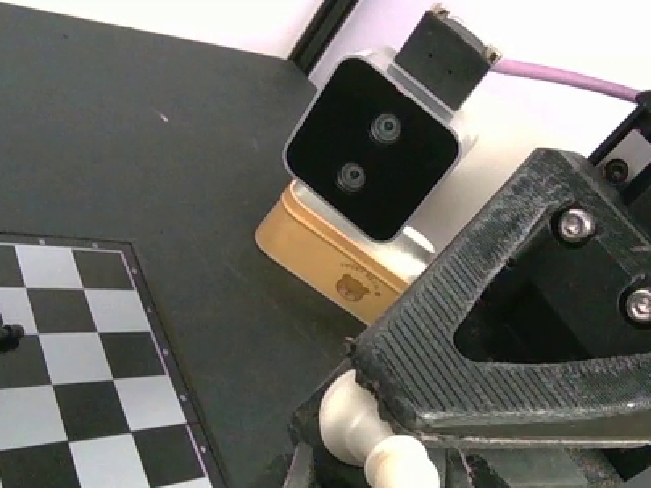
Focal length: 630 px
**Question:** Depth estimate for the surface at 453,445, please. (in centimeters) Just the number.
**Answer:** 8.8

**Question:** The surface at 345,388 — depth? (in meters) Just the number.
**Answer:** 0.093

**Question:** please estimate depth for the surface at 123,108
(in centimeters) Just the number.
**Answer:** 56.7

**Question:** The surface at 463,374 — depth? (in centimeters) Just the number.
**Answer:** 9.1

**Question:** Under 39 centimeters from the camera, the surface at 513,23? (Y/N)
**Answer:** N

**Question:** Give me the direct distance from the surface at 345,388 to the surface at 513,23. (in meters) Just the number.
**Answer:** 0.760

